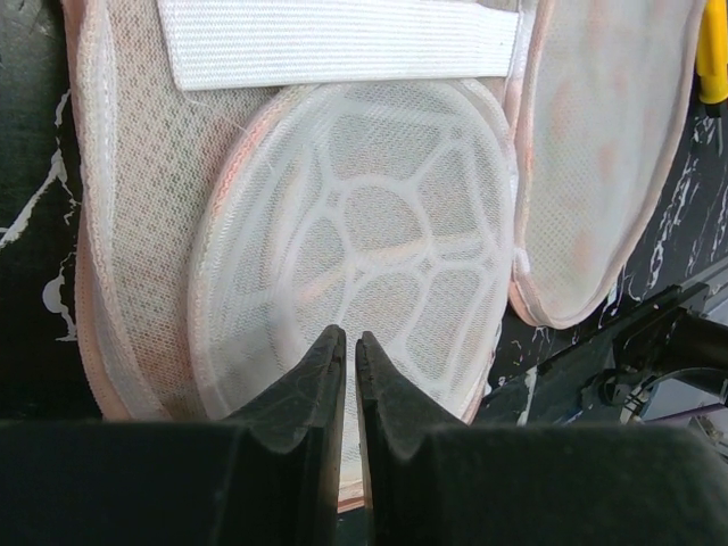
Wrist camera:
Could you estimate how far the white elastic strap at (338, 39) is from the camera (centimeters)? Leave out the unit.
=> 13.0
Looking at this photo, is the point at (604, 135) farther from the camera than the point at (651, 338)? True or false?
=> false
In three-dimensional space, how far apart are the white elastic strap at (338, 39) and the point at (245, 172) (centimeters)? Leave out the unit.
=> 4.4
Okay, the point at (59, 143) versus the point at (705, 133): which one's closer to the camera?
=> point at (59, 143)
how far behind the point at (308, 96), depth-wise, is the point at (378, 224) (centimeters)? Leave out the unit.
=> 5.0
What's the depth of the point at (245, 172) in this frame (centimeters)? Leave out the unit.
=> 12.2
